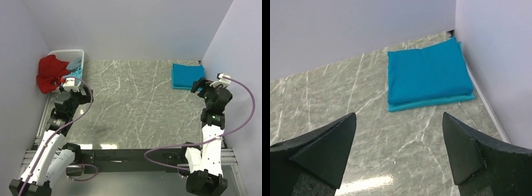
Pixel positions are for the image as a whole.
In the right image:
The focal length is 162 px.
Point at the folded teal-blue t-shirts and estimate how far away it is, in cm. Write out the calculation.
Location: (425, 73)
Opposite edges: (388, 79), (466, 67)
Apparent span = sqrt((466 - 388)^2 + (79 - 67)^2) = 79 px
Actual span ≈ 22.4 cm
Distance from the camera = focal length * actual span / apparent span = 162 * 22.4 / 79 = 45.9 cm
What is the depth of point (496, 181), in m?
0.064
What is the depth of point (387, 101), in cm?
45.1
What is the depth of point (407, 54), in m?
0.528
